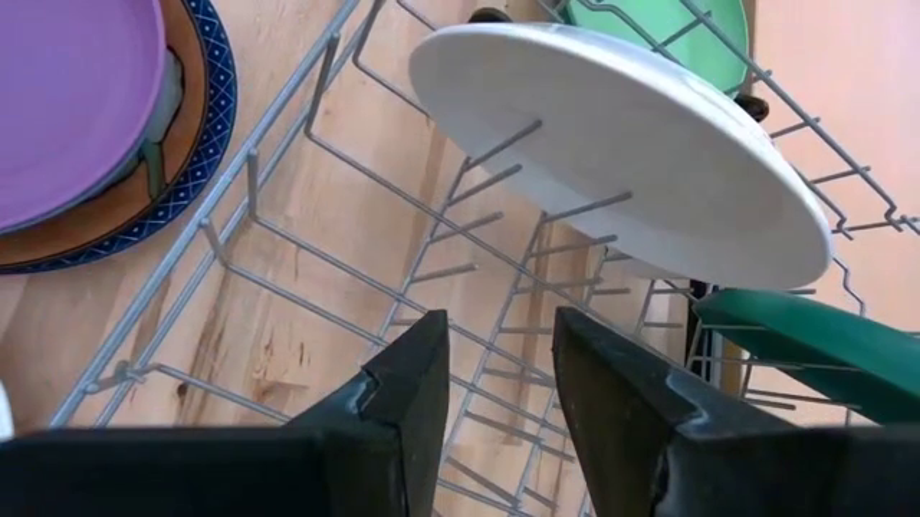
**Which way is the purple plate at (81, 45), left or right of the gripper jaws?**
Left, no doubt.

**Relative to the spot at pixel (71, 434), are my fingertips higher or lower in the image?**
The fingertips are higher in the image.

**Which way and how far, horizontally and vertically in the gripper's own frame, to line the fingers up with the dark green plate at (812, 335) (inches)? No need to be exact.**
Move the gripper 8 in to the right and 3 in down.

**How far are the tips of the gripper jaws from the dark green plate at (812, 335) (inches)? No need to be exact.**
approx 10 in

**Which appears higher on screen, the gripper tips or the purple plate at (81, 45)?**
In the photo, the purple plate at (81, 45) appears higher than the gripper tips.

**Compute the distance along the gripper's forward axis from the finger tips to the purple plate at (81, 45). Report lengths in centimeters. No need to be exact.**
Looks like 17 cm.

